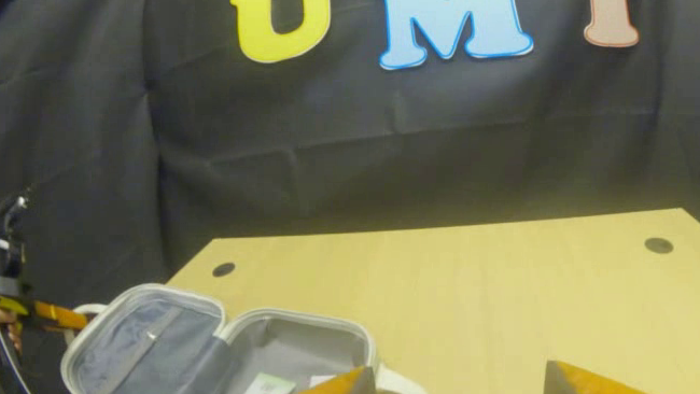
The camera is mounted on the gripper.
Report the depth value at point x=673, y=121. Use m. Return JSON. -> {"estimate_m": 0.548}
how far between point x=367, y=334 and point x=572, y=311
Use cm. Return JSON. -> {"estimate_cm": 28.2}
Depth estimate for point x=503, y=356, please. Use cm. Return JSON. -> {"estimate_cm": 34.9}
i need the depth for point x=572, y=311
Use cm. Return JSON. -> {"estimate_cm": 38.4}
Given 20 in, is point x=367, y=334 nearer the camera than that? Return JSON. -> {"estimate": true}
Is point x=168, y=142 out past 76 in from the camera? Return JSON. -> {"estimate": false}
